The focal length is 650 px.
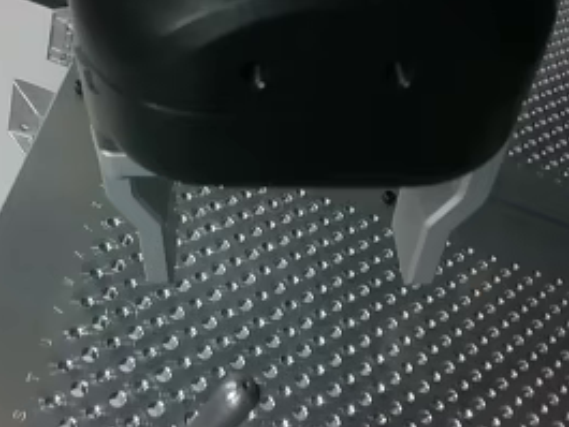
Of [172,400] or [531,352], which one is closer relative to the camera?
[172,400]

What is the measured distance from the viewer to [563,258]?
1.801 feet

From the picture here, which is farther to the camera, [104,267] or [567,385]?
[567,385]

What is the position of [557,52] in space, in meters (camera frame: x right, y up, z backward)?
(0.317, 0.188, -0.795)

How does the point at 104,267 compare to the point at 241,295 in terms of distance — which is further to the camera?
the point at 241,295

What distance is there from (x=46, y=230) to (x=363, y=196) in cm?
23.7

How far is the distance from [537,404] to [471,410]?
0.183ft

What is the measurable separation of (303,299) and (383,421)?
88 millimetres

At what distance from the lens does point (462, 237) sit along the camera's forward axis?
0.516 m

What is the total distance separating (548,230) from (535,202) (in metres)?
0.030

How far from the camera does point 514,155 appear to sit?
620 mm

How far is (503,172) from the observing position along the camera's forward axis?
1.950 feet

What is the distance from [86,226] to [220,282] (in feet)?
0.286

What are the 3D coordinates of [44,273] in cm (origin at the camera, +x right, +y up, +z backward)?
(-13.3, -3.3, -35.4)

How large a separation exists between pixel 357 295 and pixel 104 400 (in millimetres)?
184

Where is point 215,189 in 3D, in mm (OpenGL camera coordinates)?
(-47, 16, -444)

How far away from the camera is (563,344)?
484mm

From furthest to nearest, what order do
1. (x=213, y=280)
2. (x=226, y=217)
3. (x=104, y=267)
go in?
(x=226, y=217)
(x=213, y=280)
(x=104, y=267)

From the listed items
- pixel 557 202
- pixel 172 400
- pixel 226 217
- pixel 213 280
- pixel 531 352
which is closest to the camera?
pixel 172 400

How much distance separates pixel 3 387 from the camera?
30.7 centimetres

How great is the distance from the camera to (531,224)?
562 mm

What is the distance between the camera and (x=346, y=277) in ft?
1.447

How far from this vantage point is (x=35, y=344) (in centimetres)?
32.7
